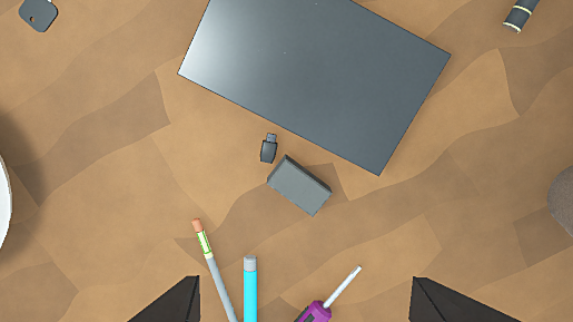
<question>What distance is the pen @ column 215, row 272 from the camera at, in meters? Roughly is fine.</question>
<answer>0.42 m.</answer>
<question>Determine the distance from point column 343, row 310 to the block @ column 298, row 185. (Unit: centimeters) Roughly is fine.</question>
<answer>14 cm.</answer>
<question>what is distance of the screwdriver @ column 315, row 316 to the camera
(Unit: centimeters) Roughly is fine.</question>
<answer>42 cm.</answer>
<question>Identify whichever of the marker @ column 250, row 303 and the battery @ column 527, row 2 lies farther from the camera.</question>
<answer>The marker.</answer>
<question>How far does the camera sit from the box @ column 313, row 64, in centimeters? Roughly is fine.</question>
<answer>35 cm.</answer>
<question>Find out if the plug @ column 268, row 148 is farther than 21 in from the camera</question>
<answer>No.</answer>
